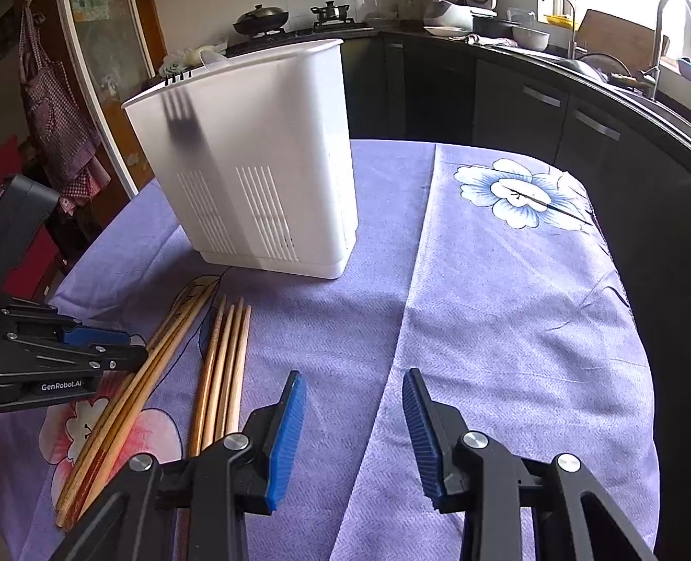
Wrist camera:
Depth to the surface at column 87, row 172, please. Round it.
98 centimeters.

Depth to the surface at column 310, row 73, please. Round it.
13 centimeters.

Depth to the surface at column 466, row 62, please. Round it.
83 centimeters.

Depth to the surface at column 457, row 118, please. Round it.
105 centimeters.

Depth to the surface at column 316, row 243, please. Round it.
21 centimeters.

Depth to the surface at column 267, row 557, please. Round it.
12 centimeters.

